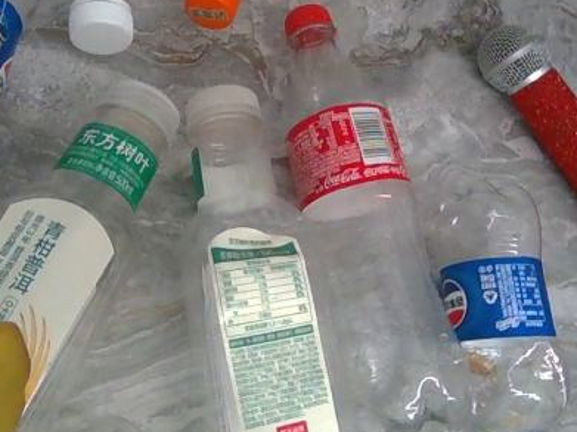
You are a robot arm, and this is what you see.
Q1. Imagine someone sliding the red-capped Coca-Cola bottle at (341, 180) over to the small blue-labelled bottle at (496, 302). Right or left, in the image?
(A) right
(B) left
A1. (A) right

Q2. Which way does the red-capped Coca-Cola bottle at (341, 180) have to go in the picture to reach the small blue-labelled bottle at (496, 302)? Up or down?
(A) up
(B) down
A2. (B) down

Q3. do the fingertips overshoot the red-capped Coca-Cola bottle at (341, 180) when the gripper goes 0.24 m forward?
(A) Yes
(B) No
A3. (A) Yes

